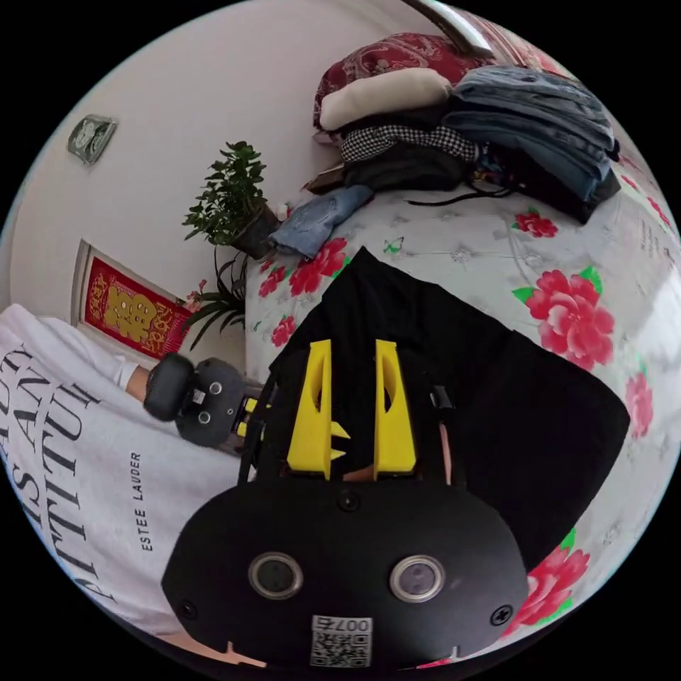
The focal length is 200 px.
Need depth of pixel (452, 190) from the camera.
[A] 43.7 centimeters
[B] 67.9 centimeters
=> A
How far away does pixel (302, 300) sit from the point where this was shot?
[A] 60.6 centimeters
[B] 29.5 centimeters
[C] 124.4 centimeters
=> A
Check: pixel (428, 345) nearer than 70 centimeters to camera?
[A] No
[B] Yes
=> B
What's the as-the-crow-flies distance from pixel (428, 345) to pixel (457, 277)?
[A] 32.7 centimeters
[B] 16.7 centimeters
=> B
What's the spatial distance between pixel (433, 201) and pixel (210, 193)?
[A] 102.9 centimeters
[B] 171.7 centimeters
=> A
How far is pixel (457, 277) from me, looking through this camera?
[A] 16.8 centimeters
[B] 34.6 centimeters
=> B
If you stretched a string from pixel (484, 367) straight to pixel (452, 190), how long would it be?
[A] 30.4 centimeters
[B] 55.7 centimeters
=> B
